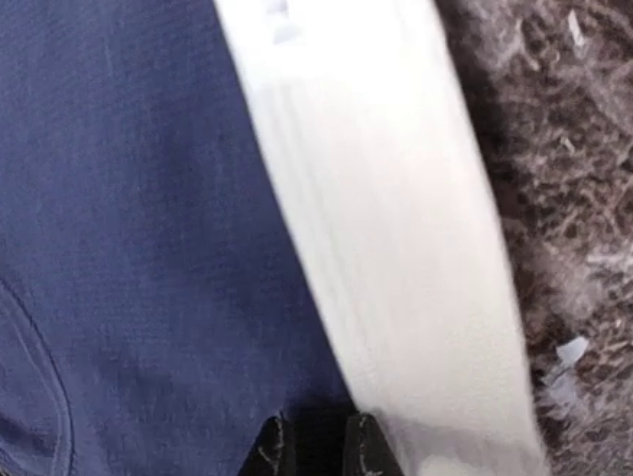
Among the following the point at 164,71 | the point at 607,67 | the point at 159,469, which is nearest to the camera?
the point at 607,67

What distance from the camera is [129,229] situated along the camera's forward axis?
0.102m

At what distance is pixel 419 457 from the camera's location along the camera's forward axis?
0.090 meters

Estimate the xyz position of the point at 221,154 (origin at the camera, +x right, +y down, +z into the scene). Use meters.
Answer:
(-0.018, -0.016, 0.091)

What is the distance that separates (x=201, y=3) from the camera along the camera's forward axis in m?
0.084

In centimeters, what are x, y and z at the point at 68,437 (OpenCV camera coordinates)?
(-7.2, 6.0, 12.6)

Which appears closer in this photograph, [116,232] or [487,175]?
[487,175]

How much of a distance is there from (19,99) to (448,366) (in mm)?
115

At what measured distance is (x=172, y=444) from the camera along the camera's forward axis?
0.112 meters

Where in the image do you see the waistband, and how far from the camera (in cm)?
(375, 222), 8.3 cm

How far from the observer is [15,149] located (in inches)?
4.28

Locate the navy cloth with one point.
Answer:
[83, 151]

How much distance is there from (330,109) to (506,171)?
0.032m

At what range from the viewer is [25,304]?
0.394 feet

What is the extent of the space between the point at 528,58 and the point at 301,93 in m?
0.039

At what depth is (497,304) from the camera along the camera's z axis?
8.0cm

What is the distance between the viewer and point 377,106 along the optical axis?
3.09 inches

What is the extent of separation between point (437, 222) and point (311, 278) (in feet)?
0.081

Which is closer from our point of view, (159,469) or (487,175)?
(487,175)
